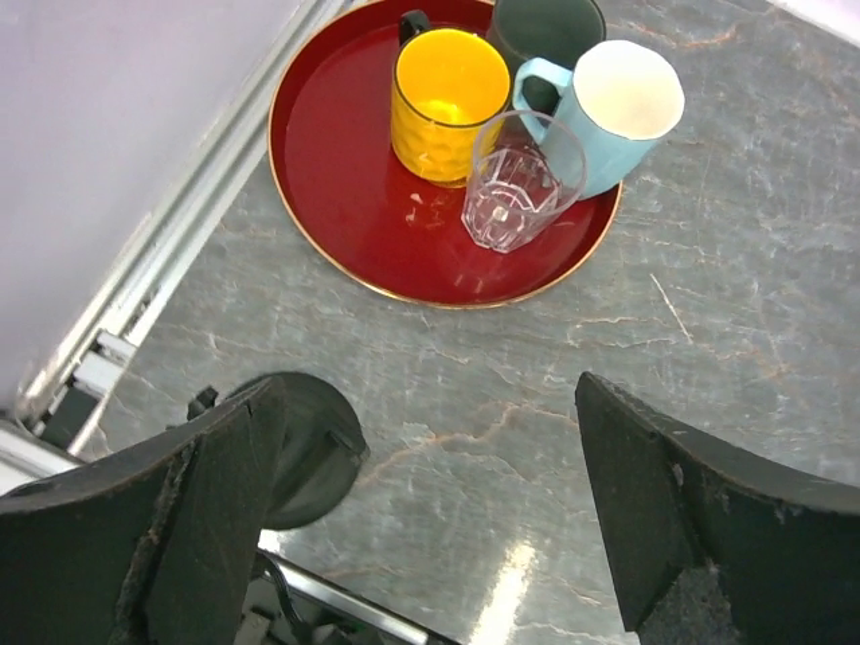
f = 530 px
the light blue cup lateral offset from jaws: 13.2 cm right
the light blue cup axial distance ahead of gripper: 27.6 cm
